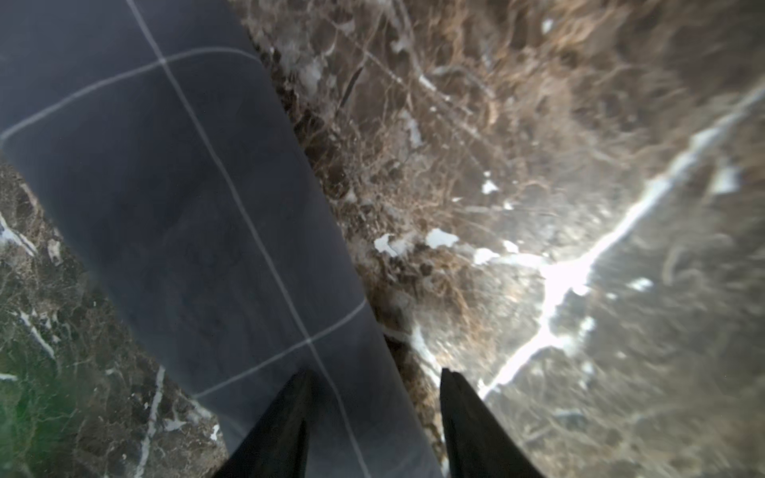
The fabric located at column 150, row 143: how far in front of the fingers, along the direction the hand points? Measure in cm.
2.5 cm more.
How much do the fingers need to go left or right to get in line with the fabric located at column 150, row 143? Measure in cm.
I'd say 7.2 cm to the left.
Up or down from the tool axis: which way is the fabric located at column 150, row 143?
Move the gripper up.
